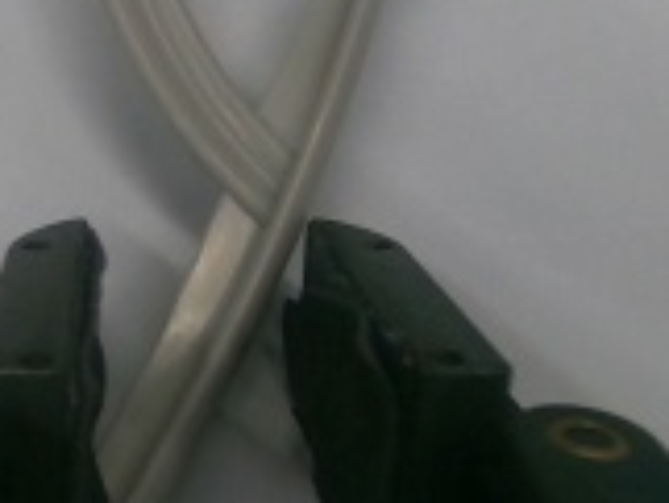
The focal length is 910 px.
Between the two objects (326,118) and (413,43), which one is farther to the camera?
(413,43)

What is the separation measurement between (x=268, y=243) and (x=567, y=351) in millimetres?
46

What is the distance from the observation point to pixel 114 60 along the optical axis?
118 millimetres

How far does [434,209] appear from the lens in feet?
0.402

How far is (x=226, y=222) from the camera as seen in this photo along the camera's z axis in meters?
0.096

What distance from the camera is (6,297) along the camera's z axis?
0.244 feet

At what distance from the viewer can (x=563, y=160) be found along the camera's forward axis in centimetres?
12.8

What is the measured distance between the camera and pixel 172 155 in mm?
117

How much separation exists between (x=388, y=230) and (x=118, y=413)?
1.70 inches

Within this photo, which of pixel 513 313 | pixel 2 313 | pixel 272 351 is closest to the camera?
pixel 2 313

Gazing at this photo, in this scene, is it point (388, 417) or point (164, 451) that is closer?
point (388, 417)

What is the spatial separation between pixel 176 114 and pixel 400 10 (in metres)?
0.047

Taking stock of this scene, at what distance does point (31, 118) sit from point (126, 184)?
0.052ft

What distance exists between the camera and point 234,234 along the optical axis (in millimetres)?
95

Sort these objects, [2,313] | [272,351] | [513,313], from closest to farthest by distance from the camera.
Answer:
1. [2,313]
2. [272,351]
3. [513,313]

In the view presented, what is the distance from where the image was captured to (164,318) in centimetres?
10.9

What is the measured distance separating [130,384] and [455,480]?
46mm

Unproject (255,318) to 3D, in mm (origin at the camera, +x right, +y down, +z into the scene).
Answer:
(-8, 7, 95)

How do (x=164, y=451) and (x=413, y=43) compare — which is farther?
(x=413, y=43)

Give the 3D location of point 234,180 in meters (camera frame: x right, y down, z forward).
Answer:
(-0.011, -0.007, 0.095)

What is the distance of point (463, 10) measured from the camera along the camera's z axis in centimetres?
13.1

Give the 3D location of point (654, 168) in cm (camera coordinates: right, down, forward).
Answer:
(4.0, -1.1, 13.1)

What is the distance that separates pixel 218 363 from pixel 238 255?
11 mm
